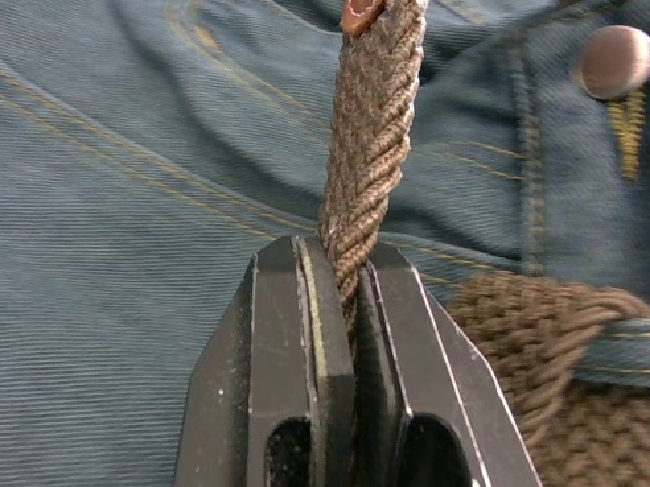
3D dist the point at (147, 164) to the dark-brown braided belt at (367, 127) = 88 mm
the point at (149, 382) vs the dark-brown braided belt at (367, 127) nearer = the dark-brown braided belt at (367, 127)
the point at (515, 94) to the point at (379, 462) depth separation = 75 mm
